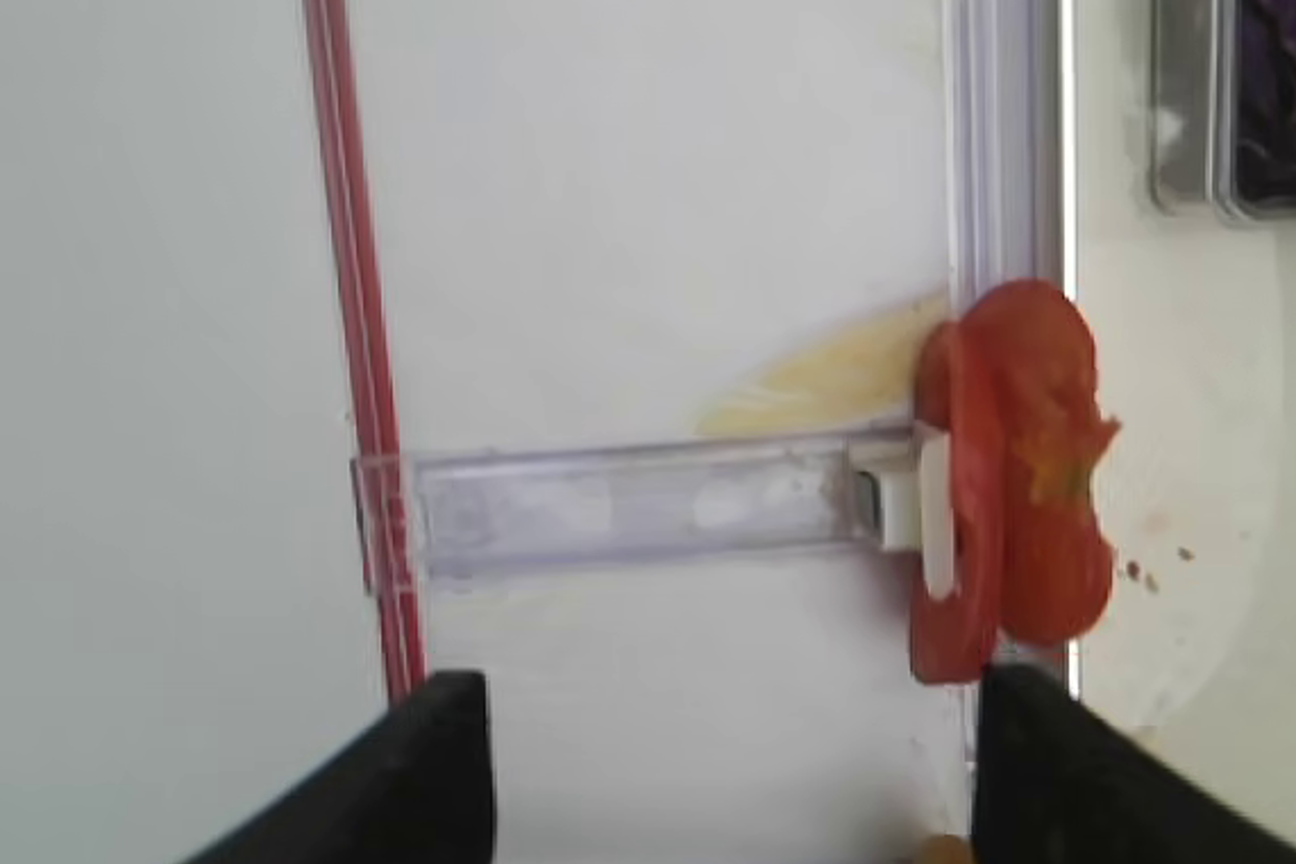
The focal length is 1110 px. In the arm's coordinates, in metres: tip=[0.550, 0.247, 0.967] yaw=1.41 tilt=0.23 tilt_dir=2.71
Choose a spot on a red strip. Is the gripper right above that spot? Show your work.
Red strip: pixel (334, 91)
Going straight down, the gripper lands at: (681, 490)
Offset right in the image ≈ -0.089 m
Offset up in the image ≈ 0.105 m
Image right, in the arm's axes = (cos(yaw), sin(yaw)) = (cos(1.41), sin(1.41)) = (0.160, 0.987)
Image up, in the arm's axes = (-sin(yaw), cos(yaw)) = (-0.987, 0.160)
Move = offset right · image right + offset up · image up = -0.089 · (0.160, 0.987) + 0.105 · (-0.987, 0.160) = (-0.118, -0.071) m
Goal = tip + move = (0.550, 0.247) + (-0.118, -0.071) = (0.432, 0.176) m
Length of the move = √((-0.118)² + (-0.071)²) = 0.138 m
Lined up (within 0.02 m)? 0.138 ≥ 0.02, so no
